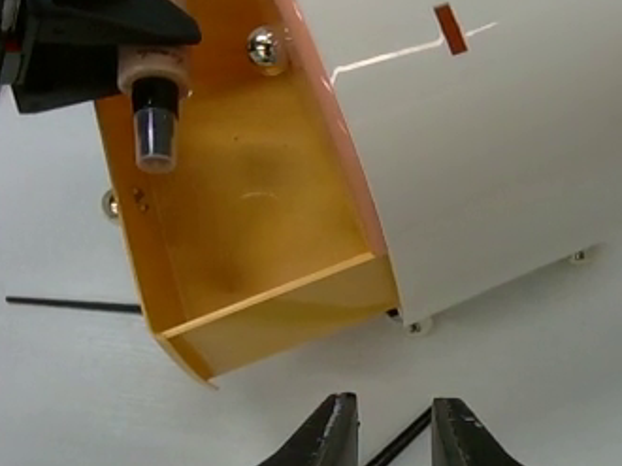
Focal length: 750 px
range offset the surface at [489, 338] behind the tan bottle @ [153, 116] ... 109 mm.
the surface at [421, 210] depth from viewpoint ... 324 mm.
point-to-point distance the tan bottle @ [153, 116]–the surface at [25, 19] ... 71 mm.
range to the surface at [538, 425] ... 454 mm.
d(the surface at [538, 425], the surface at [421, 210]) ... 209 mm.
real distance the surface at [253, 149] to the surface at [489, 338] ... 198 mm.
